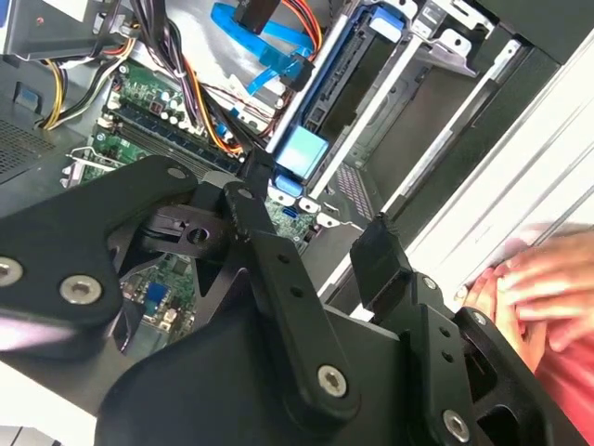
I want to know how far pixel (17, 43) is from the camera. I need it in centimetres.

20.1 centimetres

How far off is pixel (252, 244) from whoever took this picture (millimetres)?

87 millimetres

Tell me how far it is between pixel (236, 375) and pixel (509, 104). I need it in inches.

7.6 inches

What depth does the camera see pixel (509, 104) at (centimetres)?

18.7 centimetres

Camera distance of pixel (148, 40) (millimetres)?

263 millimetres

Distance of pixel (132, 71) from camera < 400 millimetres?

yes

